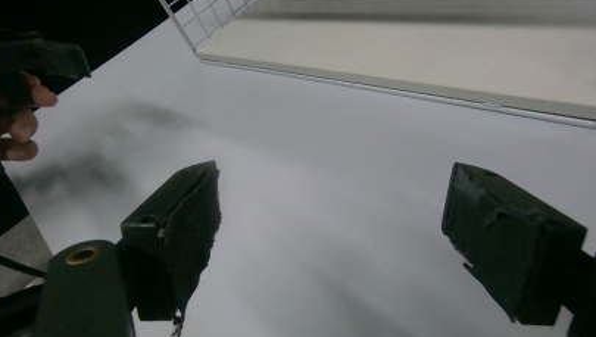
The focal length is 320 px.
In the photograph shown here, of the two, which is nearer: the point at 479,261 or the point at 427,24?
the point at 479,261

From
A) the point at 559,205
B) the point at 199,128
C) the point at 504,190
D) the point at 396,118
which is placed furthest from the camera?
the point at 199,128

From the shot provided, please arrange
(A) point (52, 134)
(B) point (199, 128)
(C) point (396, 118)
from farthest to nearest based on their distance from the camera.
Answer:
(A) point (52, 134) > (B) point (199, 128) > (C) point (396, 118)

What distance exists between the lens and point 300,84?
296 millimetres

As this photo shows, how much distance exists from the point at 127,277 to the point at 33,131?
11.65 inches

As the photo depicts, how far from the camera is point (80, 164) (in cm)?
33.8

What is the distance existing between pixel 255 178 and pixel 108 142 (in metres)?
0.210

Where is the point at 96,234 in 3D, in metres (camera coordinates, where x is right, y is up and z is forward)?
(-0.160, -0.053, 0.254)

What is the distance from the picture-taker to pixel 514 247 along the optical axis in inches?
2.72

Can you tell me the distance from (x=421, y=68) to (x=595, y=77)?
3.82 inches

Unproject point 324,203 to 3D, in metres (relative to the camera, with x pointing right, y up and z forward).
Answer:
(0.017, -0.022, 0.202)

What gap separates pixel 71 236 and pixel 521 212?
0.310 meters

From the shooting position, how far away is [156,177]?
0.911 ft

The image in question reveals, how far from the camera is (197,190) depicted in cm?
8.2

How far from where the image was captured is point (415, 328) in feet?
0.465

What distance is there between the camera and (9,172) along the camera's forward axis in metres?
0.381

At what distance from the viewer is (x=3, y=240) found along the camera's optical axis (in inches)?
56.53

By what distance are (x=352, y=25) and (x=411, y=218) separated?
210 millimetres

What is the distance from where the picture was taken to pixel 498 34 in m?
0.228

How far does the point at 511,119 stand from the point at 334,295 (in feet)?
0.494

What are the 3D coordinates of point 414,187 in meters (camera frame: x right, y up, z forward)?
(0.069, -0.011, 0.188)

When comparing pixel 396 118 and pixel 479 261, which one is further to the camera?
pixel 396 118

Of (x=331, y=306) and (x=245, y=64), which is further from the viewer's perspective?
(x=245, y=64)
